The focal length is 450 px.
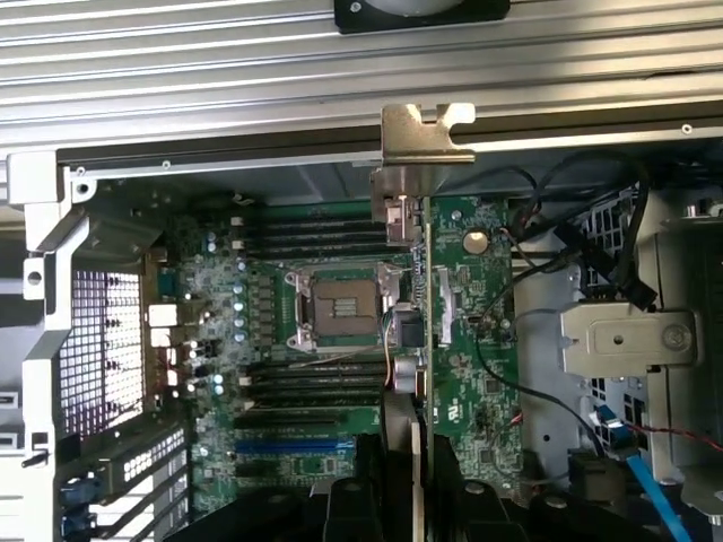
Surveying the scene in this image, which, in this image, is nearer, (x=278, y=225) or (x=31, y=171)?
(x=31, y=171)

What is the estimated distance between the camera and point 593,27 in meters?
0.397

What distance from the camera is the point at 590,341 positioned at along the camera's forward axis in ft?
0.948

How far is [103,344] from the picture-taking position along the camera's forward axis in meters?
0.309

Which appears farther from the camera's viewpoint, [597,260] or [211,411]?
[211,411]

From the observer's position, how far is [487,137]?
23.1cm

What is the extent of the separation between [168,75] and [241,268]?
0.211 meters

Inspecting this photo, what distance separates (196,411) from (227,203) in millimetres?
185

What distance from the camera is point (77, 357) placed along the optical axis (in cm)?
27.4

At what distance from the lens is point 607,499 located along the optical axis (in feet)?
0.969

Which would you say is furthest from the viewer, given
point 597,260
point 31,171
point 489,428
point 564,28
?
point 564,28

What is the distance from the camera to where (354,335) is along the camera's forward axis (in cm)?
38.1

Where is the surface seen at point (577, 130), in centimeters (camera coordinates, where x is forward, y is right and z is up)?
(22.8, 11.2, 7.6)

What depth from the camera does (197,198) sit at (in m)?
0.354

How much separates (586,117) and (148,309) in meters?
0.343

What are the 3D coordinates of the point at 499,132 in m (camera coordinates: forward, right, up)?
(0.231, 0.073, 0.075)

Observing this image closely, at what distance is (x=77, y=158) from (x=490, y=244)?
0.988 feet
